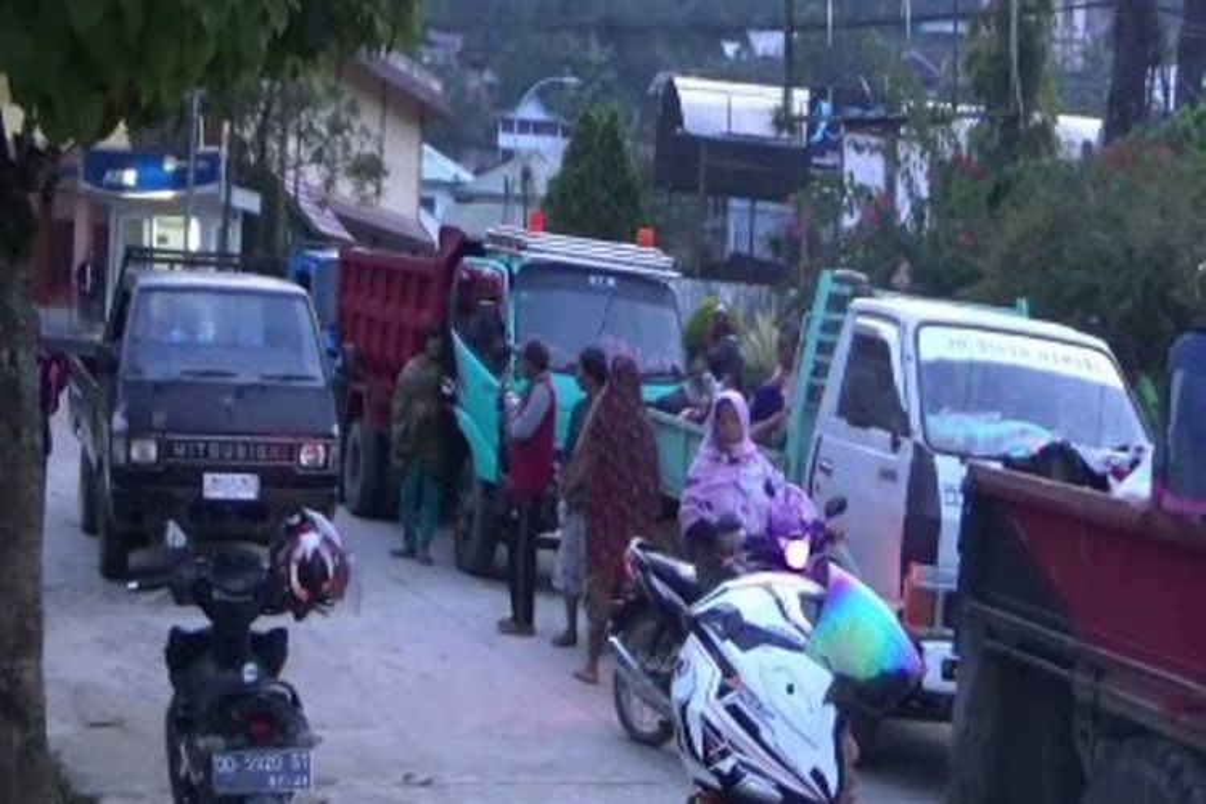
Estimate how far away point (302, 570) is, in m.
9.297
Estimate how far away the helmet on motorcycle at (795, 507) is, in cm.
1311.7
